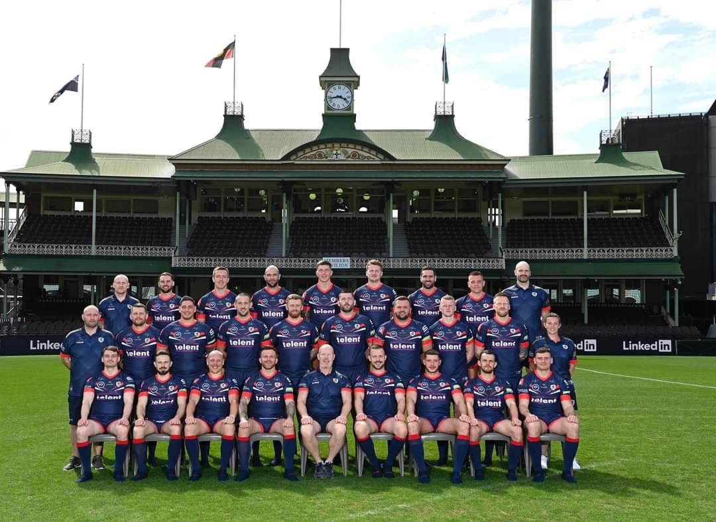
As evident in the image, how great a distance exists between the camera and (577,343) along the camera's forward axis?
87.6ft

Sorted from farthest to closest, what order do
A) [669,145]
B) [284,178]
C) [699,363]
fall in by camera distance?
[669,145] → [284,178] → [699,363]

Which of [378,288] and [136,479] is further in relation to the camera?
[378,288]

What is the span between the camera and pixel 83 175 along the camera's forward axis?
3231 cm

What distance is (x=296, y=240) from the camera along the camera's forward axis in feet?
110

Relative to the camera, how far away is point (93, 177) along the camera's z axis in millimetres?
32281

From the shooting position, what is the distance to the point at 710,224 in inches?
1761

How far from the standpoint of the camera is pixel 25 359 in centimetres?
2344

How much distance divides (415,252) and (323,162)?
666cm

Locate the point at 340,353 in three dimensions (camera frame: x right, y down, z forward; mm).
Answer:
(-230, 1204, 8203)

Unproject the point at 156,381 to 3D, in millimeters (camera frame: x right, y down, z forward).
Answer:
(-2456, 1468, 7637)

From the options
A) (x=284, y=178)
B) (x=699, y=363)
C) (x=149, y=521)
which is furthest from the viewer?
(x=284, y=178)

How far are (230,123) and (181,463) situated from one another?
32386 millimetres

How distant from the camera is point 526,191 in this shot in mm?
35750

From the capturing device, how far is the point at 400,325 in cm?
806

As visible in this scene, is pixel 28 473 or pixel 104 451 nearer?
pixel 28 473

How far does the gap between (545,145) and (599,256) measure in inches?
643

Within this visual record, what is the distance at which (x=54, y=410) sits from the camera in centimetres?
1212

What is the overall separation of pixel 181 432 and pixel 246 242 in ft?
87.4

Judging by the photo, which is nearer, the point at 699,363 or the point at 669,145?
the point at 699,363

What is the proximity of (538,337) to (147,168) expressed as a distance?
31.3 m

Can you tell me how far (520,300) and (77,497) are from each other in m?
5.99

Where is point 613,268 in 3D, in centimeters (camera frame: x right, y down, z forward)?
(1286, 40, 3159)
